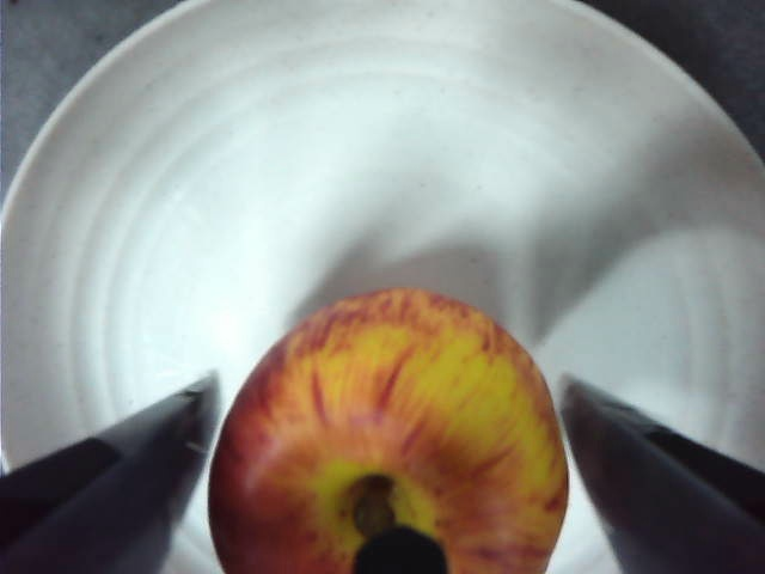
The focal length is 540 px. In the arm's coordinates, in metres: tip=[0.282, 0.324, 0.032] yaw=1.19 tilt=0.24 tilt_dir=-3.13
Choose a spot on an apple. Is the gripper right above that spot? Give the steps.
Apple: at (390, 437)
Spot straight below the gripper: (391, 389)
Error right in the picture ≈ 0.004 m
Error up in the picture ≈ 0.010 m (measured in the arm's xy plane; from this camera angle, the point appears below the landing spot)
Picture right, in the arm's axes = (cos(yaw), sin(yaw)) = (cos(1.19), sin(1.19)) = (0.372, 0.928)
Picture up, in the arm's axes = (-sin(yaw), cos(yaw)) = (-0.928, 0.372)
Move = error right * picture right + error up * picture up = 0.004 * (0.372, 0.928) + 0.010 * (-0.928, 0.372) = (-0.008, 0.007) m
Goal = tip + move = (0.282, 0.324) + (-0.008, 0.007) = (0.274, 0.331) m
Distance to move = sqrt((-0.008)^2 + 0.007^2) = 0.011 m
Lined up (within 0.02 m)? 0.011 < 0.02, so yes
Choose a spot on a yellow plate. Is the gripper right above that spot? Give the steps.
Yellow plate: at (359, 157)
Spot straight below the gripper: (391, 389)
Error right in the picture ≈ -0.010 m
Error up in the picture ≈ 0.057 m
Picture right, in the arm's axes = (cos(yaw), sin(yaw)) = (cos(1.19), sin(1.19)) = (0.372, 0.928)
Picture up, in the arm's axes = (-sin(yaw), cos(yaw)) = (-0.928, 0.372)
Move = error right * picture right + error up * picture up = -0.010 * (0.372, 0.928) + 0.057 * (-0.928, 0.372) = (-0.057, 0.012) m
Goal = tip + move = (0.282, 0.324) + (-0.057, 0.012) = (0.225, 0.336) m
Distance to move = sqrt((-0.057)^2 + 0.012^2) = 0.058 m
Lined up (within 0.02 m)? 0.058 >= 0.02, so no
